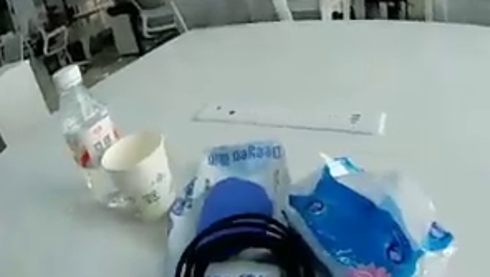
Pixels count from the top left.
**Question:** From end to end, how long is the paper cup (cm)? Number only.
**Answer:** 10.2

**Question:** Tell me which of the paper cup and the white power strip is more distant from the lens.
**Answer:** white power strip

